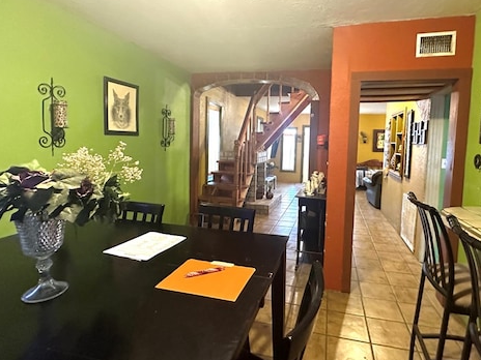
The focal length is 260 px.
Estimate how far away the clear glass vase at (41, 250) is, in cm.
98.5
